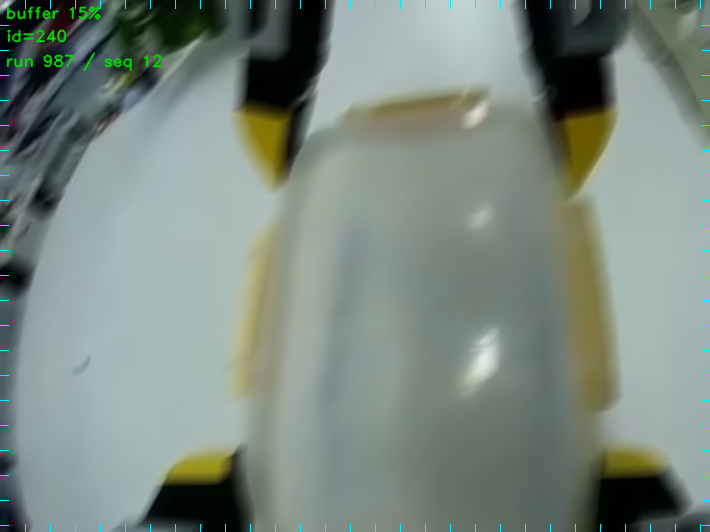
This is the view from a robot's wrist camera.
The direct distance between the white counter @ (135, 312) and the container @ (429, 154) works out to 11 inches.
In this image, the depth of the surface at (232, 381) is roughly 8 inches.
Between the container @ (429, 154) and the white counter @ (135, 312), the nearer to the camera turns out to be the container.
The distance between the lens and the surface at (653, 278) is 5 inches.
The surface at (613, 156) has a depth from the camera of 6 inches.
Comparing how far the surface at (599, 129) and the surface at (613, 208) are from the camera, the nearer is the surface at (599, 129).
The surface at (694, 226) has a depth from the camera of 5 inches.
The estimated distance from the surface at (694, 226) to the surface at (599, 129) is 5 inches.
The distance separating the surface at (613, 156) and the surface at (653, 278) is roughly 3 inches.
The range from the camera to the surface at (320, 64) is 5 inches.
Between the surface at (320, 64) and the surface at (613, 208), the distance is 7 inches.
